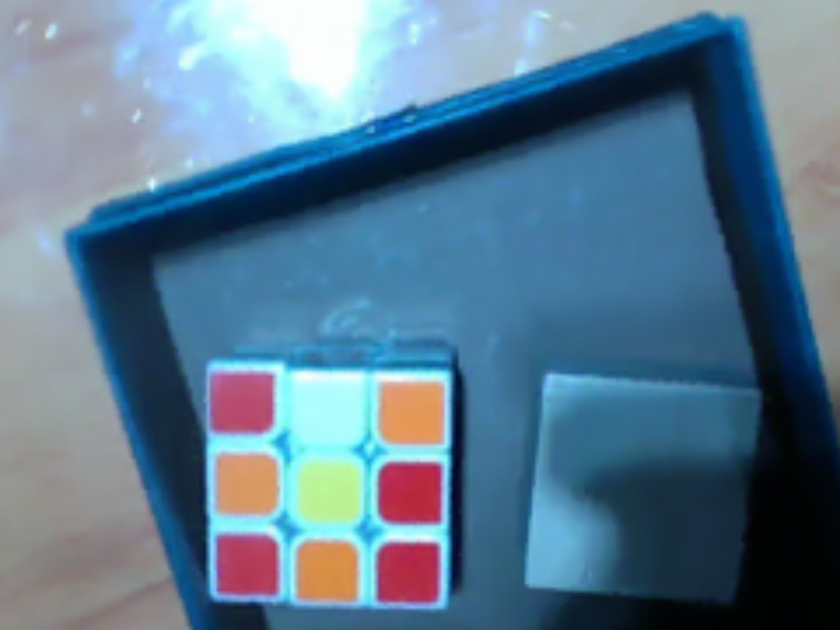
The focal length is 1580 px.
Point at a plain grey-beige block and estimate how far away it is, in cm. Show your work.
Position in the image: (645, 484)
Edge pixels: (532, 477), (748, 497)
Apparent size = √((748 − 532)² + (497 − 477)²) = 217 px
Actual size ≈ 4.9 cm
Distance from the camera = focal length × actual size / apparent size = 1580 × 4.9 / 217 = 35.7 cm
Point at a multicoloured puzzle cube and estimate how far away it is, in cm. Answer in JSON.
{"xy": [330, 484], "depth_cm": 35.6}
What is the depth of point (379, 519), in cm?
35.8
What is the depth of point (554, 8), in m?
0.39
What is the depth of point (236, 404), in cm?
35.5
